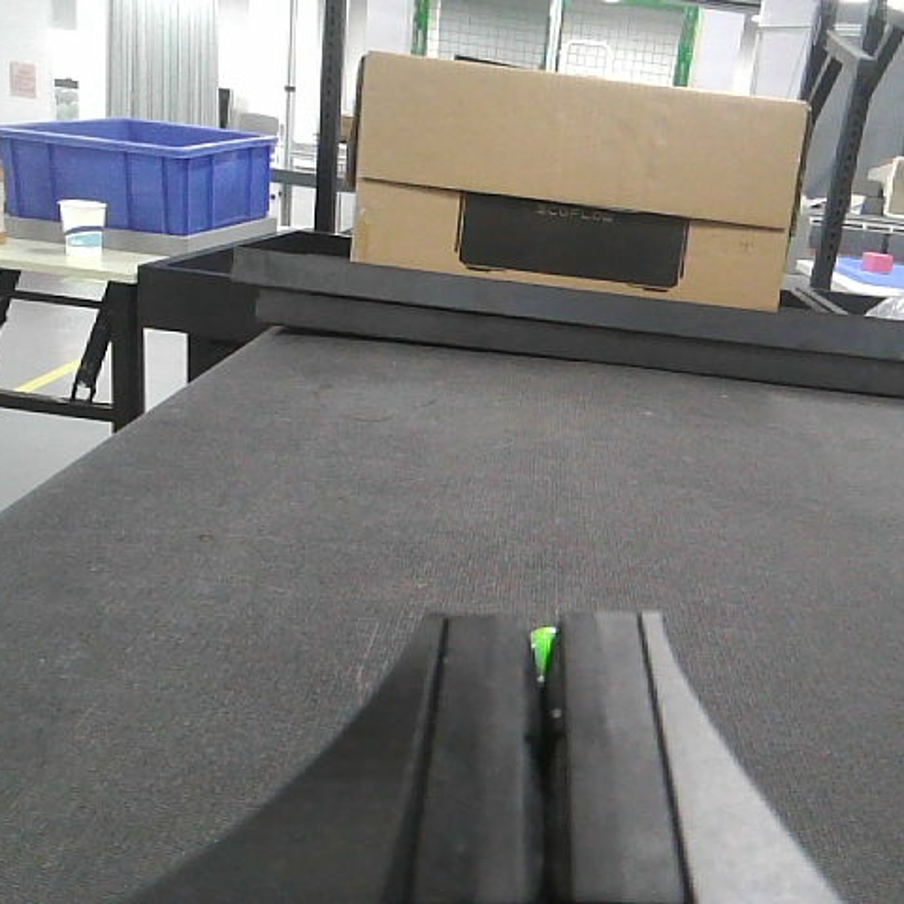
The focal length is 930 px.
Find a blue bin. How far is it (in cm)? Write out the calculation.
Pixel: (166, 177)
Edges: (3, 160), (267, 189)
Apparent span = √((267 - 3)² + (189 - 160)²) = 266 px
Physical span ≈ 44.9 cm
Depth = focal length × physical span / apparent span = 930 × 44.9 / 266 = 157.0 cm
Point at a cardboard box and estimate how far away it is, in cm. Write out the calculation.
Pixel: (494, 170)
Edges: (354, 155), (794, 208)
Apparent span = √((794 - 354)² + (208 - 155)²) = 443 px
Physical span ≈ 45.3 cm
Depth = focal length × physical span / apparent span = 930 × 45.3 / 443 = 95.1 cm
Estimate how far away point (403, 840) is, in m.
0.074
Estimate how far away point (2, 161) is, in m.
1.428
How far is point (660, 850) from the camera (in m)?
0.075
